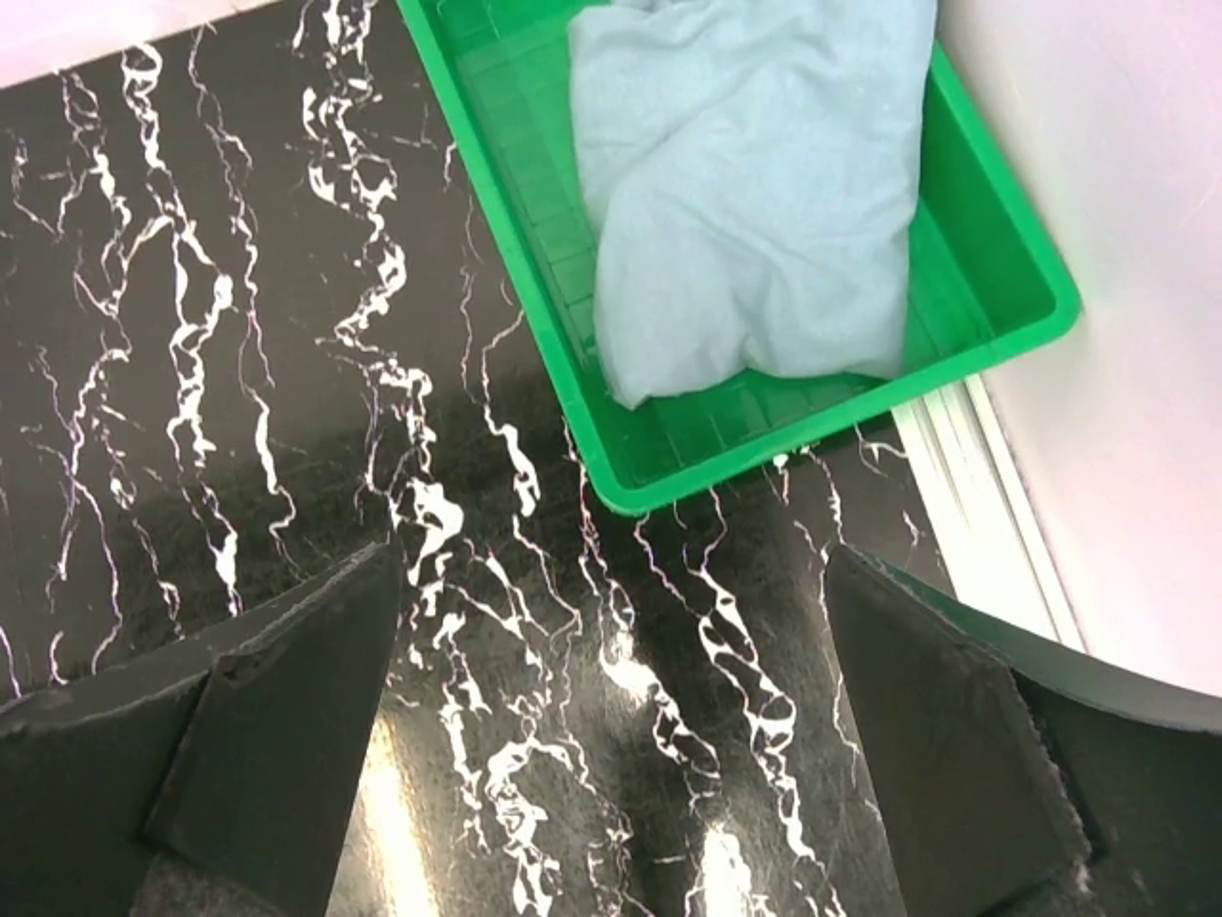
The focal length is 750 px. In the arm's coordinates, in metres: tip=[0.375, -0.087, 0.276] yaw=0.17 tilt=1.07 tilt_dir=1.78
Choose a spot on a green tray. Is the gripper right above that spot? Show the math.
Green tray: pixel (821, 425)
Going straight down, the gripper lands at: (650, 596)
Gap right in the image ≈ 0.084 m
Gap up in the image ≈ 0.077 m
Image right, in the arm's axes = (cos(yaw), sin(yaw)) = (cos(0.17), sin(0.17)) = (0.986, 0.169)
Image up, in the arm's axes = (-sin(yaw), cos(yaw)) = (-0.169, 0.986)
Move = gap right * image right + gap up * image up = 0.084 * (0.986, 0.169) + 0.077 * (-0.169, 0.986) = (0.070, 0.090) m
Goal = tip + move = (0.375, -0.087) + (0.070, 0.090) = (0.445, 0.003) m
Distance to move = sqrt(0.070^2 + 0.090^2) = 0.114 m
Lined up (within 0.02 m)? 0.114 >= 0.02, so no
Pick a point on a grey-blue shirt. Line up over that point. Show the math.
Grey-blue shirt: pixel (753, 191)
Going straight down, the gripper lands at: (650, 596)
Gap right in the image ≈ 0.058 m
Gap up in the image ≈ 0.202 m
Image right, in the arm's axes = (cos(yaw), sin(yaw)) = (cos(0.17), sin(0.17)) = (0.986, 0.169)
Image up, in the arm's axes = (-sin(yaw), cos(yaw)) = (-0.169, 0.986)
Move = gap right * image right + gap up * image up = 0.058 * (0.986, 0.169) + 0.202 * (-0.169, 0.986) = (0.023, 0.209) m
Goal = tip + move = (0.375, -0.087) + (0.023, 0.209) = (0.398, 0.122) m
Distance to move = sqrt(0.023^2 + 0.209^2) = 0.210 m
Lined up before moving (within 0.02 m)? 0.210 >= 0.02, so no
